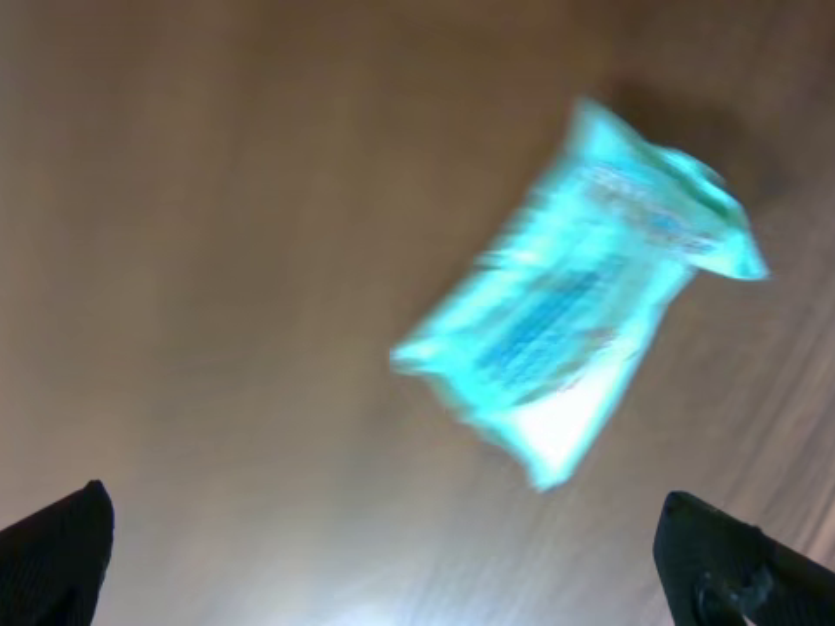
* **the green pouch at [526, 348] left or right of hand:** right
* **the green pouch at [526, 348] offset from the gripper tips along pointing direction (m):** 0.113
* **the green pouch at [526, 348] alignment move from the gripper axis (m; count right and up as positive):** (0.052, -0.028)
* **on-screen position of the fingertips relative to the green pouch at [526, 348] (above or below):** below
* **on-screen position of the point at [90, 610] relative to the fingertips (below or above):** below
